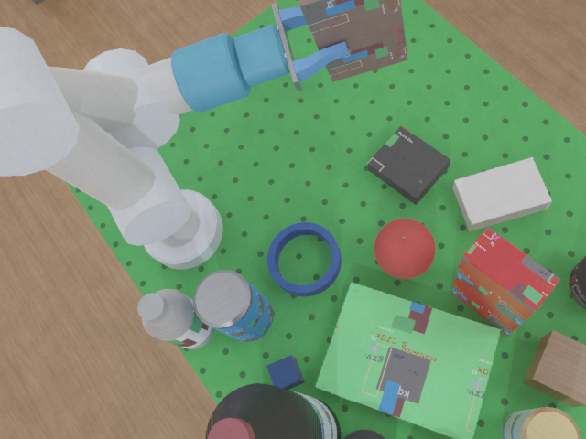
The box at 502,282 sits fifty-four centimetres from the camera.
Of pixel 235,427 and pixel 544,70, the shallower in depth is pixel 235,427.
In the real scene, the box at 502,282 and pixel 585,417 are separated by twenty-three centimetres, point to point.
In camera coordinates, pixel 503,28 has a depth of one hundred sixty-seven centimetres.
